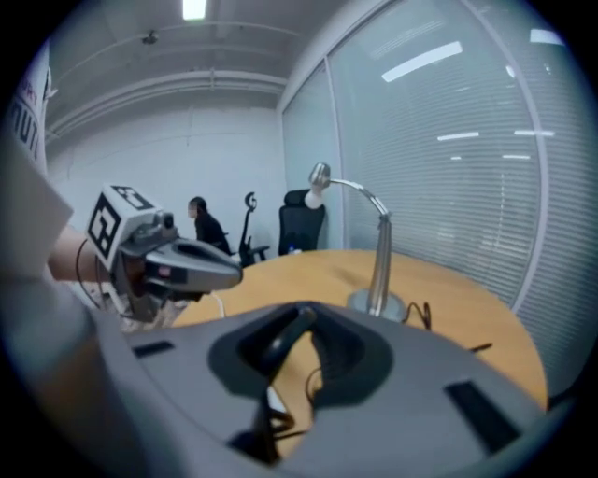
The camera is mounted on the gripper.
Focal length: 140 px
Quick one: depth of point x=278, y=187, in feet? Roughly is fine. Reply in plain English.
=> The range from the camera to point x=278, y=187 is 7 feet.
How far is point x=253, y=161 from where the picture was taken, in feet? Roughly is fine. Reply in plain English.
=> The range from the camera to point x=253, y=161 is 6 feet.
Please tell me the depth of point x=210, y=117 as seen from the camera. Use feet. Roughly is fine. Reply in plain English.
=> The z-distance from the camera to point x=210, y=117 is 5 feet.
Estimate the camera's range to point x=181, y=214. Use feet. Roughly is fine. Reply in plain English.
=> In this image, the depth of point x=181, y=214 is roughly 5 feet.
